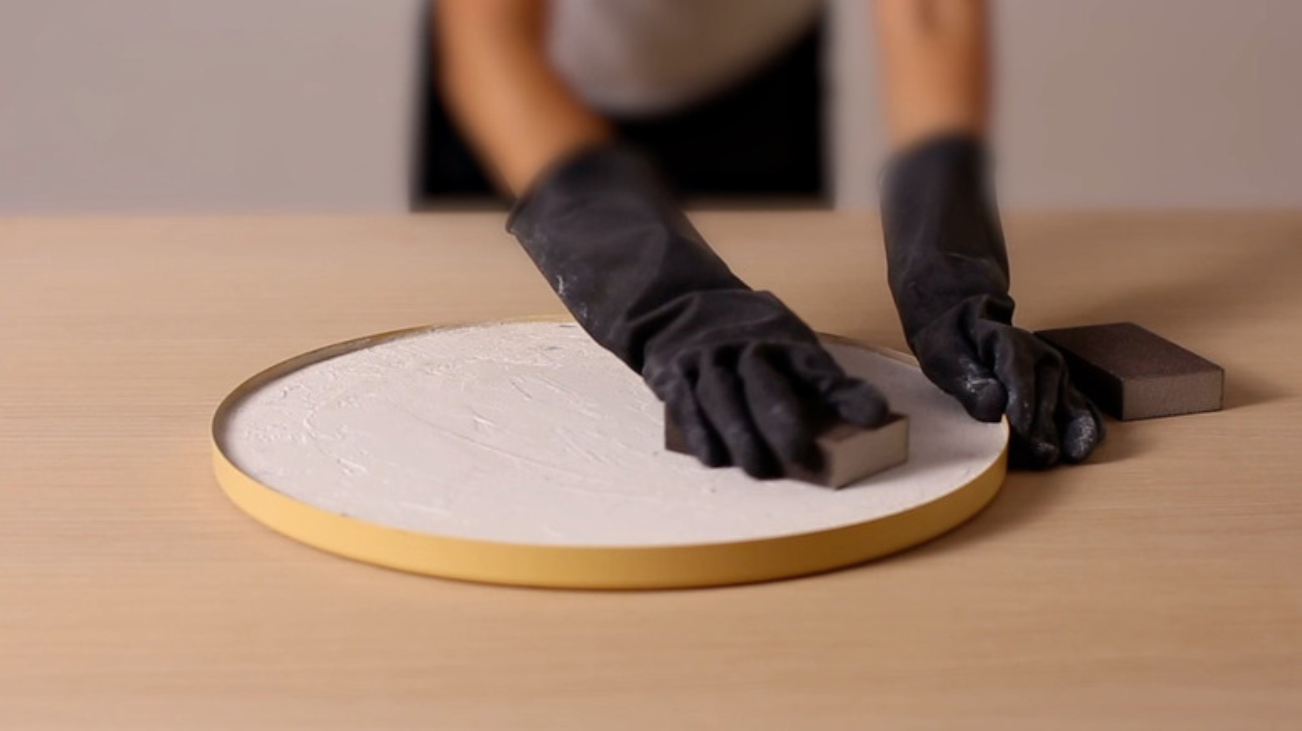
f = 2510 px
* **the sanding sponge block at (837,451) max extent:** 0.11 metres
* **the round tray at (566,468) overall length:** 0.38 metres
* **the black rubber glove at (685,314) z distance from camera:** 1.28 metres
